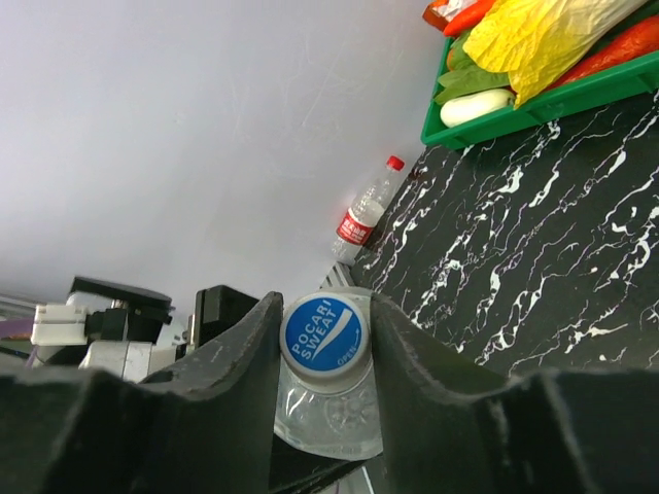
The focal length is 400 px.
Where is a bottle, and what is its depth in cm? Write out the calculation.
Pixel: (365, 213)
Opposite edges: (337, 260), (397, 158)
Size in pixels = √((397 − 337)² + (260 − 158)²) = 118 px
Physical size ≈ 24.3 cm
Distance = focal length × physical size ÷ size in pixels = 400 × 24.3 ÷ 118 = 82.4 cm
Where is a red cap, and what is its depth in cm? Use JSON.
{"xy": [396, 164], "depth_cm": 76.5}
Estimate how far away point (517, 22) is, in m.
0.43
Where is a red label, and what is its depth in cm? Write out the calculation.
Pixel: (353, 232)
Opposite edges: (342, 221), (367, 238)
Size in pixels = √((367 − 342)² + (238 − 221)²) = 30 px
Physical size ≈ 6.0 cm
Distance = focal length × physical size ÷ size in pixels = 400 × 6.0 ÷ 30 = 80.0 cm
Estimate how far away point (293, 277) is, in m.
0.89
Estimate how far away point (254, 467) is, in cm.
9.2
